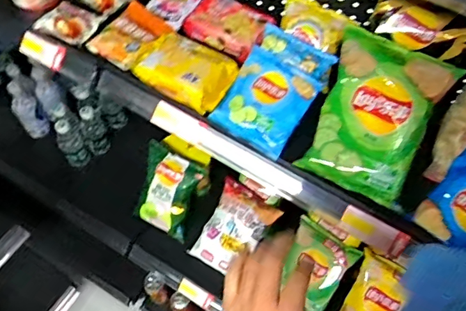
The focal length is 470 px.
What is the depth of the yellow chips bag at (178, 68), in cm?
76.1
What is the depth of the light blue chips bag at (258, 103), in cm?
74.3
